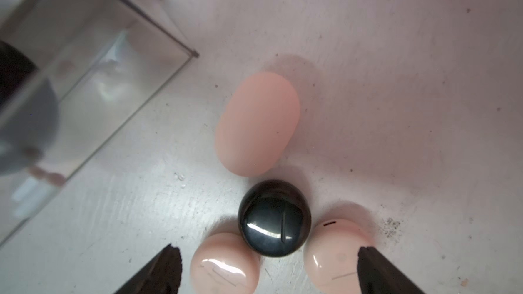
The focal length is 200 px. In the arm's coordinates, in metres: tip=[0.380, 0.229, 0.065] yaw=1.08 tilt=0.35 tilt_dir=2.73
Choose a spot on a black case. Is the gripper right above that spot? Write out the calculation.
Black case: pixel (275, 218)
Where the gripper would land: (276, 223)
Gap right in the image ~ -0.001 m
Gap up in the image ~ 0.003 m
Image right, in the arm's axes = (cos(yaw), sin(yaw)) = (cos(1.08), sin(1.08)) = (0.471, 0.882)
Image up, in the arm's axes = (-sin(yaw), cos(yaw)) = (-0.882, 0.471)
Move = gap right * image right + gap up * image up = -0.001 * (0.471, 0.882) + 0.003 * (-0.882, 0.471) = (-0.003, 0.001) m
New position = tip + move = (0.380, 0.229) + (-0.003, 0.001) = (0.377, 0.230) m
Distance to move = sqrt((-0.003)**2 + 0.001**2) = 0.003 m
Lined up (within 0.02 m)? 0.003 < 0.02, so yes
